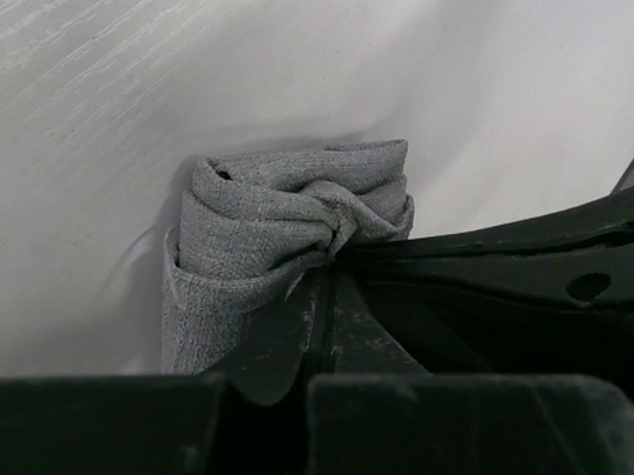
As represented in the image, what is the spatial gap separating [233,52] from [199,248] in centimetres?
4.8

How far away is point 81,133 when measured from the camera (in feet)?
0.365

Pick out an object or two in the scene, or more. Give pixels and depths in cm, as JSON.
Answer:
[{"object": "napkin", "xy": [282, 214], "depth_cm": 12.9}]

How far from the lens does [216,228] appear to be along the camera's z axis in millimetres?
125

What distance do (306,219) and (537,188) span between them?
188mm

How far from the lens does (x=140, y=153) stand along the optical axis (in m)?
0.121

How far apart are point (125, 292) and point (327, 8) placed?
0.298 feet

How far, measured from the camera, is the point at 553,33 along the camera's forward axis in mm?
233

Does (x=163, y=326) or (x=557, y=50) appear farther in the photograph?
(x=557, y=50)

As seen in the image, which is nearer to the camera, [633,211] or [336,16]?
[633,211]

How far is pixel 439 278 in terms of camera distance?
128mm

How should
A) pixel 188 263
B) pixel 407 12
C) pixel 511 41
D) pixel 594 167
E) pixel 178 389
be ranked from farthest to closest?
pixel 594 167, pixel 511 41, pixel 407 12, pixel 188 263, pixel 178 389

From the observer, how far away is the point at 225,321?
5.15 inches

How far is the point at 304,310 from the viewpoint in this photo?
0.353ft

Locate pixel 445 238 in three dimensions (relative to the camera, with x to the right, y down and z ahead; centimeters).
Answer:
(3.5, 0.0, 14.2)

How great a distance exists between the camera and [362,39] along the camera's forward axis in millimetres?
155

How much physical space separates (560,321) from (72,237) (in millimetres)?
105

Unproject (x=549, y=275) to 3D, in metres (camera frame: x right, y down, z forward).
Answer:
(0.049, 0.008, 0.109)
